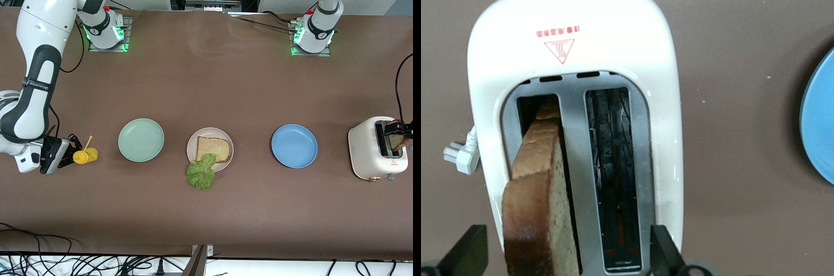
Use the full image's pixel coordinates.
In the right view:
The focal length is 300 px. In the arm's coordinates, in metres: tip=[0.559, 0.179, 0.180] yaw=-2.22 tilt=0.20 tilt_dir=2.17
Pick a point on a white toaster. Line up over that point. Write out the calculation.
White toaster: pixel (570, 14)
Where the gripper would land: (569, 233)
Gap right in the picture: about 0.001 m
Gap up in the picture: about 0.114 m
Picture right, in the arm's axes = (cos(yaw), sin(yaw)) = (cos(-2.22), sin(-2.22)) = (-0.605, -0.797)
Picture up, in the arm's axes = (-sin(yaw), cos(yaw)) = (0.797, -0.605)
Move = gap right * picture right + gap up * picture up = 0.001 * (-0.605, -0.797) + 0.114 * (0.797, -0.605) = (0.090, -0.070) m
Goal = tip + move = (0.559, 0.179) + (0.090, -0.070) = (0.649, 0.109) m
Distance to move = sqrt(0.090^2 + (-0.070)^2) = 0.114 m
Lined up already (within 0.02 m)? 0.114 >= 0.02, so no
